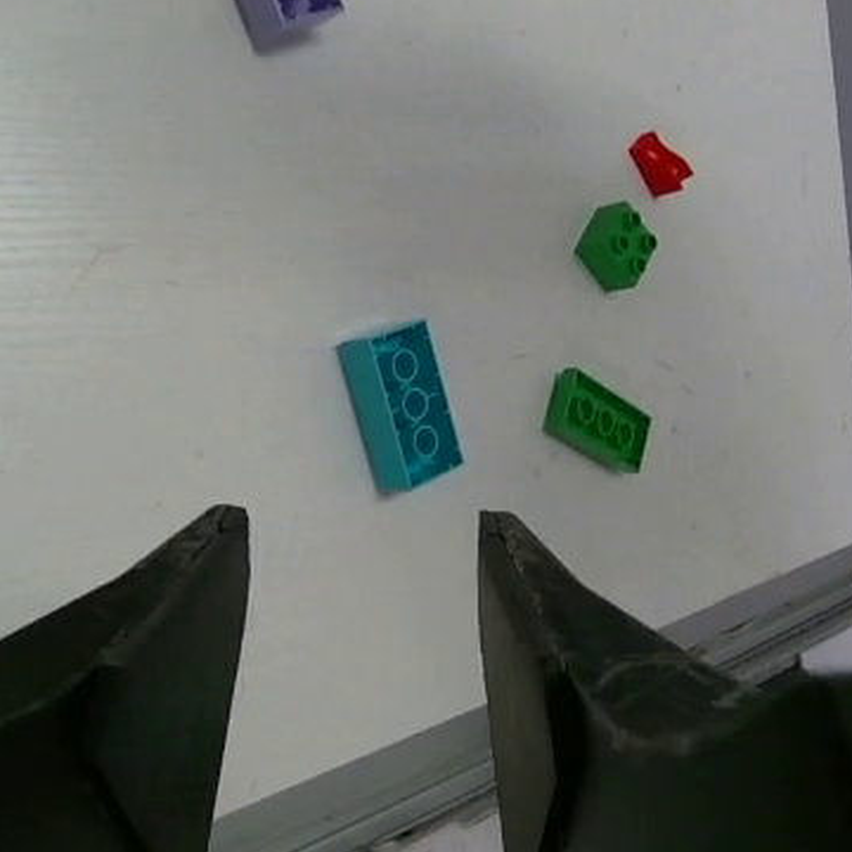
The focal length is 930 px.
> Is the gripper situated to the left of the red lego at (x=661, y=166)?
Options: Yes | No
Yes
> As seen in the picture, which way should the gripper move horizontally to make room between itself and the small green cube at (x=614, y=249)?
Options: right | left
left
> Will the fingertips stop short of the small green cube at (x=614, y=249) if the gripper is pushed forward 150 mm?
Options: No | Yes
Yes
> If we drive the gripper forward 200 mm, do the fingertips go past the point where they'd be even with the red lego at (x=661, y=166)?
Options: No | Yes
No
